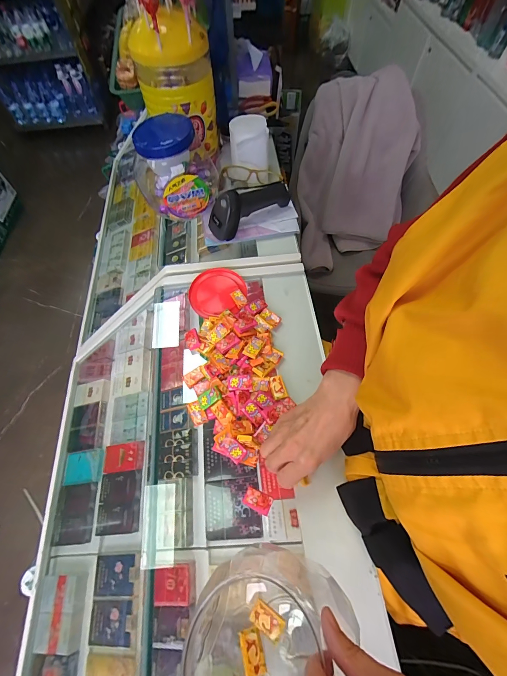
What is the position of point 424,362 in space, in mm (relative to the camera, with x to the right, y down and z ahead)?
(116, 16, 200)

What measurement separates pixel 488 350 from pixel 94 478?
732 millimetres

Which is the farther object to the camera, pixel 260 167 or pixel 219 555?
pixel 260 167

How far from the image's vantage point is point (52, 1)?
61.97 inches

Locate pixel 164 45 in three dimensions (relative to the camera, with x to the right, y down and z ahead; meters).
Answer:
(-0.141, -0.462, 0.450)

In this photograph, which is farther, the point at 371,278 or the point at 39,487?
the point at 39,487

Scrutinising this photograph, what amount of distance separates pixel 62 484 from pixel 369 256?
117.0cm

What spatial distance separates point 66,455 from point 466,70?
2027 millimetres

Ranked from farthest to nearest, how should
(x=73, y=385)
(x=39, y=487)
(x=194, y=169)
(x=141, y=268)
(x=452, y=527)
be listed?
(x=39, y=487) → (x=141, y=268) → (x=73, y=385) → (x=194, y=169) → (x=452, y=527)

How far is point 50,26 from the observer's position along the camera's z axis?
167.2 cm

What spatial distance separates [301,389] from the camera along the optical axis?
45.9 centimetres

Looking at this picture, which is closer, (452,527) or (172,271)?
(452,527)

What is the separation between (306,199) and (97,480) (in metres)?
1.045

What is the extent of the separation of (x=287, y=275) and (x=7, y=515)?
1.350 meters

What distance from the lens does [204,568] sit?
503 mm

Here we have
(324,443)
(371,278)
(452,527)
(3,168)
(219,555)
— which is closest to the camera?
(452,527)

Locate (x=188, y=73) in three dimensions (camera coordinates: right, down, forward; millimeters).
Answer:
(-125, -511, 554)

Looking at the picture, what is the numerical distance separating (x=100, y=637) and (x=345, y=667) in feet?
1.756

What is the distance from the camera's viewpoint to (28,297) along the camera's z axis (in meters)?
1.508

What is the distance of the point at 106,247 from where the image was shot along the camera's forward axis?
94.8cm

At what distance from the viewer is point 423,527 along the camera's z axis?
206 millimetres

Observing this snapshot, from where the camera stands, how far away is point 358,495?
348 millimetres

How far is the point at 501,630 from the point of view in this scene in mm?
166
